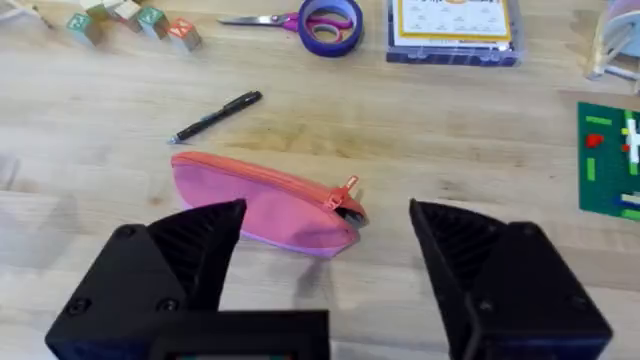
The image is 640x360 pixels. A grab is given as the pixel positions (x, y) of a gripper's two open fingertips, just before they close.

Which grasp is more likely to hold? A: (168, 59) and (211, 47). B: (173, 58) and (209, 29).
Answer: B

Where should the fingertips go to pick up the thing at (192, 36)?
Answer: [[173, 55], [198, 25]]

